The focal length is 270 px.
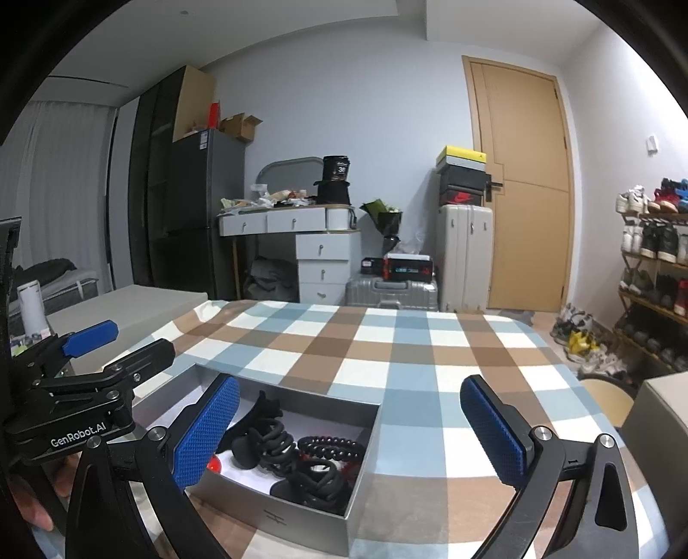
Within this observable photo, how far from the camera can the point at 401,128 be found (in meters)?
1.632

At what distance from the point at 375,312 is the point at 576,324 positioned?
61.56 inches

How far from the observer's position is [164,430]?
6.1 cm

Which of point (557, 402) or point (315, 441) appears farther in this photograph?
point (557, 402)

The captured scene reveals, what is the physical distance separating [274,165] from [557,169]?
7.475ft

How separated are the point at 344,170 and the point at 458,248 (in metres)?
0.804

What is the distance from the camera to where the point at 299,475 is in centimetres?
13.2

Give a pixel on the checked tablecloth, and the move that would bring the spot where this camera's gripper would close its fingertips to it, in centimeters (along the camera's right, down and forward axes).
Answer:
[387, 344], offset (5.5, 3.5, 28.1)

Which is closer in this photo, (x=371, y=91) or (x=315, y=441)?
(x=315, y=441)

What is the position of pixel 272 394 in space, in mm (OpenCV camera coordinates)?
(-64, 77, 198)

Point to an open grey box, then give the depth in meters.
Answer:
[301, 516], 0.096 meters

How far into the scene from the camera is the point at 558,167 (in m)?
1.422

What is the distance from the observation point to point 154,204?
175.5 centimetres

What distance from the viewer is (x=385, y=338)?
0.430 meters

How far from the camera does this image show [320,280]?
1.614 meters

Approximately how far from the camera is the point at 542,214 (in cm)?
157.3

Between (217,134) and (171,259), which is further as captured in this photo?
(171,259)

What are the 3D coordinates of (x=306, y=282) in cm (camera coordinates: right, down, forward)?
(-28.4, -10.2, 164.0)

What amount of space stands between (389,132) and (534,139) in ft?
3.845
